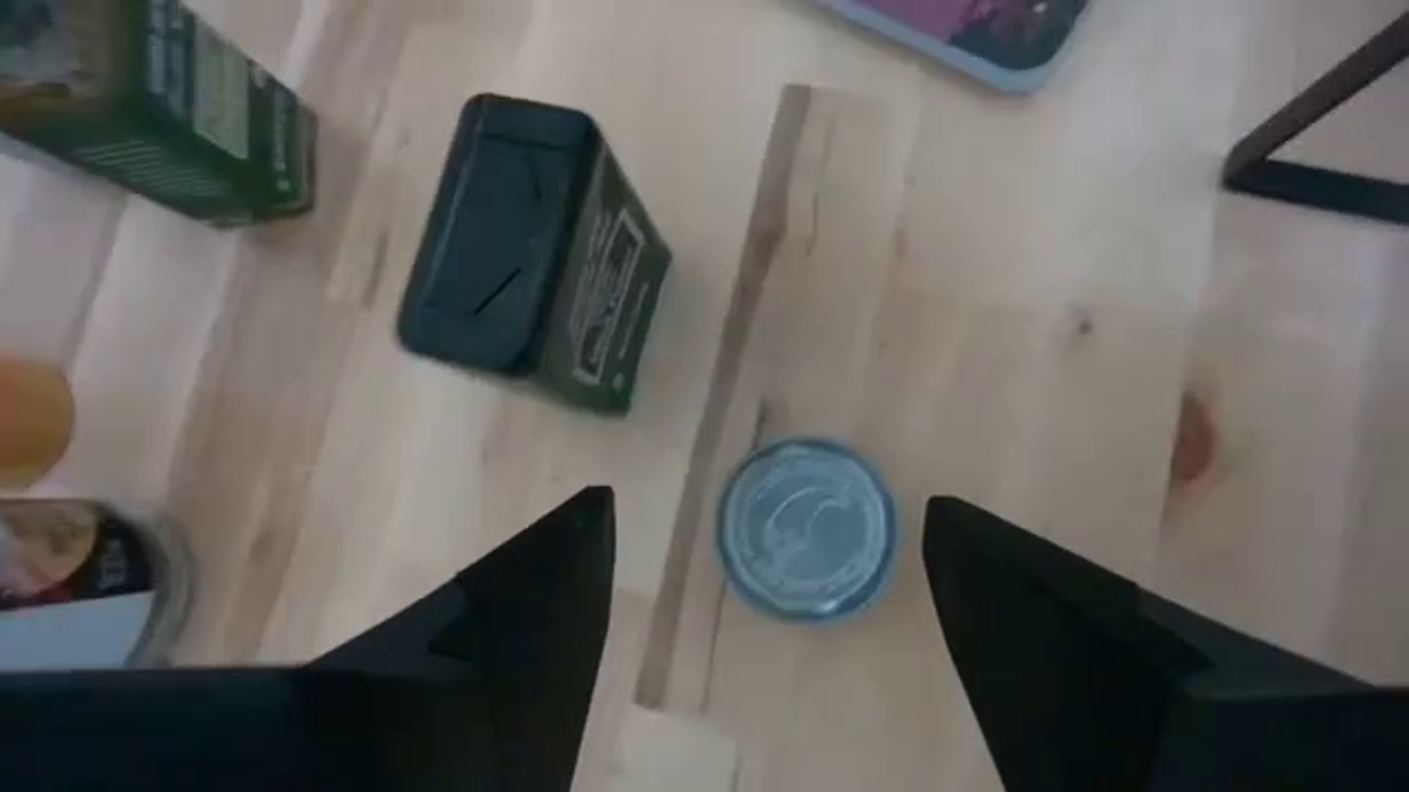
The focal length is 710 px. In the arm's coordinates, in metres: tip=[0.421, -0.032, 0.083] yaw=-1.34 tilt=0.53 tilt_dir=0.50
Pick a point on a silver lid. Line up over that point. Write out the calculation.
Silver lid: at (804, 529)
Where the gripper would land: (797, 516)
Gap right in the image: about 0.002 m
Gap up in the image: about -0.004 m
Image right, in the arm's axes = (cos(yaw), sin(yaw)) = (cos(-1.34), sin(-1.34)) = (0.229, -0.973)
Image up, in the arm's axes = (-sin(yaw), cos(yaw)) = (0.973, 0.229)
Move = gap right * image right + gap up * image up = 0.002 * (0.229, -0.973) + (-0.004) * (0.973, 0.229) = (-0.003, -0.003) m
Target = tip + move = (0.421, -0.032) + (-0.003, -0.003) = (0.418, -0.035) m
Distance to move = sqrt((-0.003)^2 + (-0.003)^2) = 0.004 m
Already lined up (within 0.02 m)? 0.004 < 0.02, so yes
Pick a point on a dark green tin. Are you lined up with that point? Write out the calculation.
Dark green tin: at (536, 251)
Where the gripper would land: (797, 516)
Gap right in the image: about -0.047 m
Gap up in the image: about 0.051 m
Image right, in the arm's axes = (cos(yaw), sin(yaw)) = (cos(-1.34), sin(-1.34)) = (0.229, -0.973)
Image up, in the arm's axes = (-sin(yaw), cos(yaw)) = (0.973, 0.229)
Move = gap right * image right + gap up * image up = -0.047 * (0.229, -0.973) + 0.051 * (0.973, 0.229) = (0.039, 0.057) m
Target = tip + move = (0.421, -0.032) + (0.039, 0.057) = (0.460, 0.025) m
Distance to move = sqrt(0.039^2 + 0.057^2) = 0.069 m
Lined up (within 0.02 m)? 0.069 >= 0.02, so no
